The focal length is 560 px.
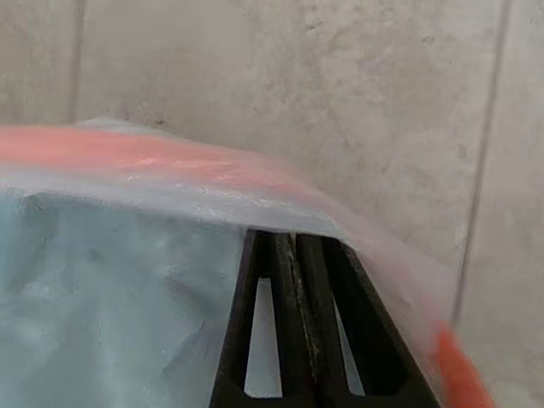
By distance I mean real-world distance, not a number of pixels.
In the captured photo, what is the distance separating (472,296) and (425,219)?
60 millimetres

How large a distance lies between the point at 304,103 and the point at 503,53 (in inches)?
5.18

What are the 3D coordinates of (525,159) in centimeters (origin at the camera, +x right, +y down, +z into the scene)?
(16.2, -2.8, 36.6)

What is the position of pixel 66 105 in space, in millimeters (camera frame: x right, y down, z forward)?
(-163, -77, 439)

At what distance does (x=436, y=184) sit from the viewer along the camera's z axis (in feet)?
1.240

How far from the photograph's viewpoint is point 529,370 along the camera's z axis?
0.363 m

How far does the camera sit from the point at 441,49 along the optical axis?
0.379 m

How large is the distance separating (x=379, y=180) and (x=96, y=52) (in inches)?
9.29

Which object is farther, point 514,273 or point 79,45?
point 79,45

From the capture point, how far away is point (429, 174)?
0.379m

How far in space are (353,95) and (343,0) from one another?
0.066 meters

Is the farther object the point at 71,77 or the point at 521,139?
the point at 71,77

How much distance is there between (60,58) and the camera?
44.1cm

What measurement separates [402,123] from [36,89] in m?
0.285

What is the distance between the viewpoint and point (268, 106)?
0.404 m

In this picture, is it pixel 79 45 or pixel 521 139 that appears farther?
pixel 79 45

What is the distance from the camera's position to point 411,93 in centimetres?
38.2

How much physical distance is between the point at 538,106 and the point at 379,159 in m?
0.104

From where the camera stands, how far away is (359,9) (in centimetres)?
39.1

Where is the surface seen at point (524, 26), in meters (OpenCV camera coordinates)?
(0.160, -0.112, 0.369)

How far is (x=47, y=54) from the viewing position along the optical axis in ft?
1.454
